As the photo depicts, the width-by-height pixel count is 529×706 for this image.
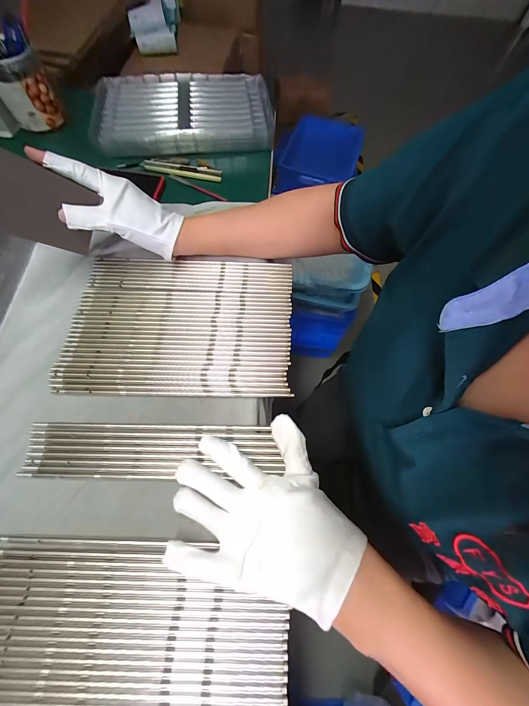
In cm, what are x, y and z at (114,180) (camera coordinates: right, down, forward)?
(-15.9, -18.2, 28.3)

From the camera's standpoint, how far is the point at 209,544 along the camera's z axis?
0.234 metres

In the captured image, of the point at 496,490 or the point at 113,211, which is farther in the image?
the point at 113,211

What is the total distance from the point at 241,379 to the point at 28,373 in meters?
0.227

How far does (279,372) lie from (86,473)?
0.211 metres

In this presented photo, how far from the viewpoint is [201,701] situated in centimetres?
19.8

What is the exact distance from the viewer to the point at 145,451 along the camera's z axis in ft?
0.864

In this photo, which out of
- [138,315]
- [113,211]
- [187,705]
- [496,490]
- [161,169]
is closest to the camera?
[496,490]

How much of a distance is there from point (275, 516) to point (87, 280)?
0.342 meters

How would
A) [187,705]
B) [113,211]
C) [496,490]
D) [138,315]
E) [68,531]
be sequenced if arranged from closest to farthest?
[496,490]
[187,705]
[68,531]
[113,211]
[138,315]

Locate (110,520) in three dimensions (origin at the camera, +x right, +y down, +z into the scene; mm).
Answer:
(-139, 151, 242)

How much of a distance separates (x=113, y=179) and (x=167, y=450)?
28.7 cm

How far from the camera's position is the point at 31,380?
285 millimetres

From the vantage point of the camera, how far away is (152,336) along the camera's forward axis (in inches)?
12.18

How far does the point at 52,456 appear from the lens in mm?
258

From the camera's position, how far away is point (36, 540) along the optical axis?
0.233m

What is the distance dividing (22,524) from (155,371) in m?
0.172

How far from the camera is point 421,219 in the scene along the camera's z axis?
0.217 meters

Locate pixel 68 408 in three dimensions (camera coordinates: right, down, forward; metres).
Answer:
(-0.202, 0.058, 0.277)

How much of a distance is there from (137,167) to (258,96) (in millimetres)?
250

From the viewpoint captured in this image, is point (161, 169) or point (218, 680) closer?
point (218, 680)

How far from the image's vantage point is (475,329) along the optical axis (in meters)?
0.164
